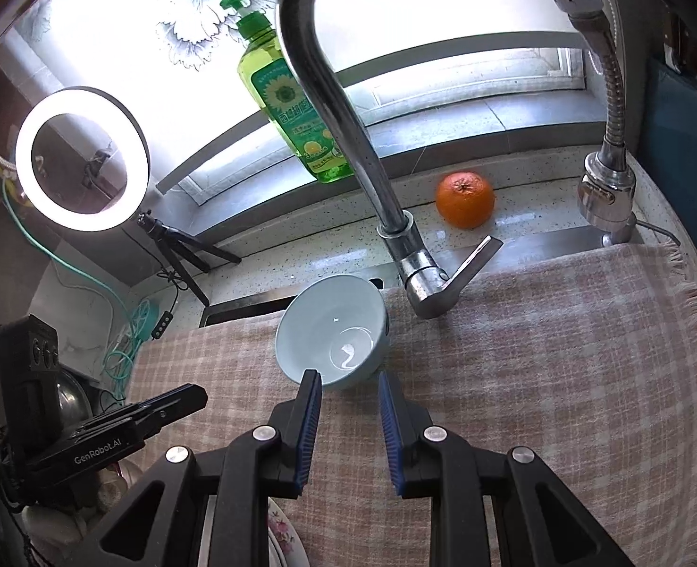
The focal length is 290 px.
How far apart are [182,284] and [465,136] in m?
0.64

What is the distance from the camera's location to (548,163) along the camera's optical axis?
0.30 m

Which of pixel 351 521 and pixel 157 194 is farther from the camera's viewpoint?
pixel 157 194

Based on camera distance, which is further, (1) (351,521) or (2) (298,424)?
(1) (351,521)

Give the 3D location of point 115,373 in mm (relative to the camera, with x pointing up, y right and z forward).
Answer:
(-229, -635, 576)

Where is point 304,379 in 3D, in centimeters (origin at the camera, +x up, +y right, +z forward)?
(-3.7, -1.7, 10.7)

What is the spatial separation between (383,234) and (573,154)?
0.31 metres

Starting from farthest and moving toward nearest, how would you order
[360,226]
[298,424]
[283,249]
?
[283,249], [360,226], [298,424]

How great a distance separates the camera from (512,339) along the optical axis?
0.23m

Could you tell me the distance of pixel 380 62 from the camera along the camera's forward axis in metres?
0.29

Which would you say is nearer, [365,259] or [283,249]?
[365,259]

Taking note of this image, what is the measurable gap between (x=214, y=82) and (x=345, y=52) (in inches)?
7.33

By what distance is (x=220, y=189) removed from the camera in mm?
547

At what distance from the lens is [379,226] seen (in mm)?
268

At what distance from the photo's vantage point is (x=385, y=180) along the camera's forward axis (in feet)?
0.70

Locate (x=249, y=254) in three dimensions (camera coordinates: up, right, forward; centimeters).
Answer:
(5.5, -18.6, 52.4)

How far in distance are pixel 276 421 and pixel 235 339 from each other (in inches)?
12.91

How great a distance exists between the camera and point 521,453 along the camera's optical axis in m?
0.06

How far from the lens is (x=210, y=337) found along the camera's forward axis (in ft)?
1.34

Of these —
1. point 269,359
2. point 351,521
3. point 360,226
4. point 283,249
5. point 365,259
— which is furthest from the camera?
point 283,249

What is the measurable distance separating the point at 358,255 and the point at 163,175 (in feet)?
1.33

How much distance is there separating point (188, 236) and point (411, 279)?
0.39 meters

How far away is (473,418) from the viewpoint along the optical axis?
0.681 ft
